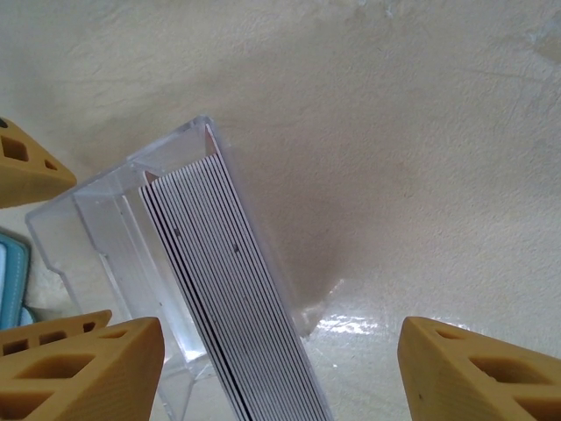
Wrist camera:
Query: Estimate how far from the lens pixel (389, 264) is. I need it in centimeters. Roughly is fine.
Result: 15 centimeters from the camera.
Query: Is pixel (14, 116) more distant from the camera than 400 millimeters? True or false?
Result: False.
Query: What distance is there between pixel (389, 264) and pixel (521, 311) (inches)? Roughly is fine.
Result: It's about 2 inches.
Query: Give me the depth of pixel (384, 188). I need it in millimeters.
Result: 148 millimeters, roughly.
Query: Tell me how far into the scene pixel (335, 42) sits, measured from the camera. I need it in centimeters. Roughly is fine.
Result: It's roughly 14 centimeters from the lens.
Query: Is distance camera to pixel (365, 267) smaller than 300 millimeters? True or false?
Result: True.
